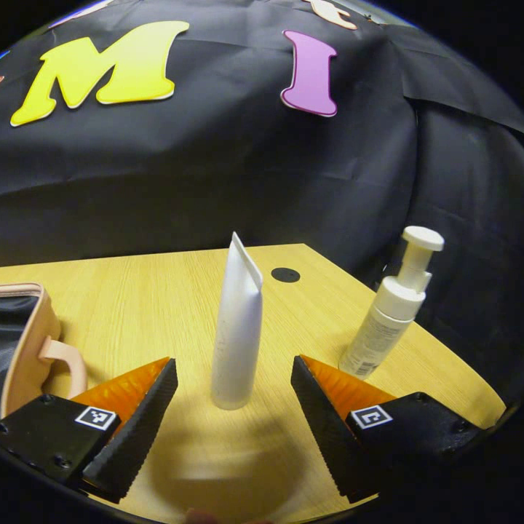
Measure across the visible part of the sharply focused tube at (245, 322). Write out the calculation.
True size ≈ 2.6 cm
Endpoints: (217, 319), (261, 324)
Apparent size = √((261 - 217)² + (324 - 319)²) = 44 px
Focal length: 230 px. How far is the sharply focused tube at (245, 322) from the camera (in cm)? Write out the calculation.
Distance from the camera = focal length · true size / apparent size = 230 · 2.6 / 44 = 13.6 cm
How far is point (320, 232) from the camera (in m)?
0.538
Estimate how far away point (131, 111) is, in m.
0.278
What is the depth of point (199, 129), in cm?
33.7
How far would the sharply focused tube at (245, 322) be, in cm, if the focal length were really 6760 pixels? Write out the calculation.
Distance from the camera = focal length · true size / apparent size = 6760 · 2.6 / 44 = 399.5 cm
